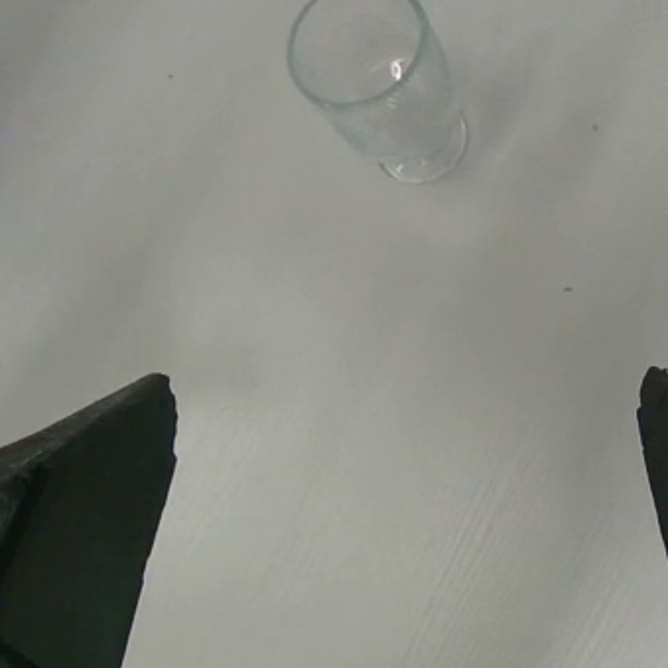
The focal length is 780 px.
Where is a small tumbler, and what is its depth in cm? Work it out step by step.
Position in the image: (365, 52)
Edge pixels: (322, 111), (442, 52)
Size in the image = √((442 − 322)² + (111 − 52)²) = 134 px
Actual size ≈ 6.2 cm
Distance from the camera = focal length × actual size ÷ size in the image = 780 × 6.2 ÷ 134 = 36.1 cm
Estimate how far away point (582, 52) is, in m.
0.442
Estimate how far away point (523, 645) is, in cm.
37.6
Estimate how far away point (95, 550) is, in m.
0.110
